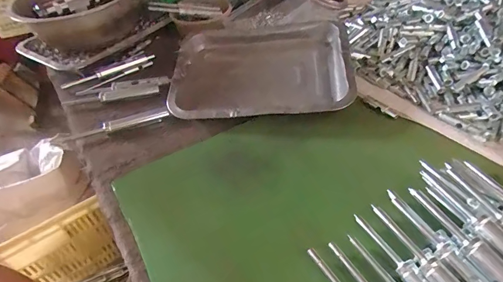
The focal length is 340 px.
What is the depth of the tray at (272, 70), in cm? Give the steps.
Edge pixels: (170, 84), (354, 70)
Physical span ≈ 27.8 cm
Span in pixels = sqrt((354 - 170)^2 + (84 - 70)^2) = 185 px
Distance from the camera = focal length * physical span / span in pixels = 340 * 27.8 / 185 = 51.1 cm
